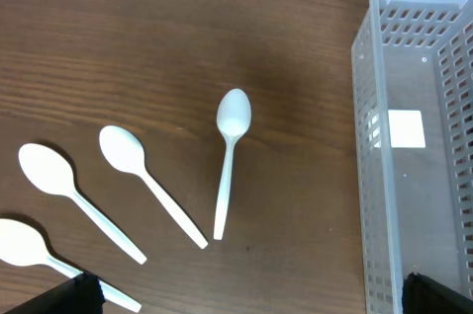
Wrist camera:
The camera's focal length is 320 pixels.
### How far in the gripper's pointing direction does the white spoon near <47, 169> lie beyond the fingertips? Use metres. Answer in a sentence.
The forward offset of the white spoon near <47, 169> from the gripper's fingertips along the approach axis is 0.225 metres.

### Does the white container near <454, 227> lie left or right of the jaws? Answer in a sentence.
With the gripper as reference, the white container near <454, 227> sits to the right.

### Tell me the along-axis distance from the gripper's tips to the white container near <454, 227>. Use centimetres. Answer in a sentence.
Along the tool axis, the white container near <454, 227> sits beyond the tool tip by 21.4 centimetres.

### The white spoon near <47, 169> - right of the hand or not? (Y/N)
N

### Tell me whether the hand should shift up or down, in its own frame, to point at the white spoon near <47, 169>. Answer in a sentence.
In the end effector's frame, pointing straight at the white spoon near <47, 169> requires the gripper to move down.

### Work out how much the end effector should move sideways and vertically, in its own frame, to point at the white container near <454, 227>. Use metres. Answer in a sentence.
The sideways and vertical offset from the gripper's axis to the white container near <454, 227> is 0.221 metres right and 0.126 metres down.

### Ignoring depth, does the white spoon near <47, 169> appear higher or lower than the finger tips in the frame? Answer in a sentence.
In the frame, the white spoon near <47, 169> appears higher than the finger tips.

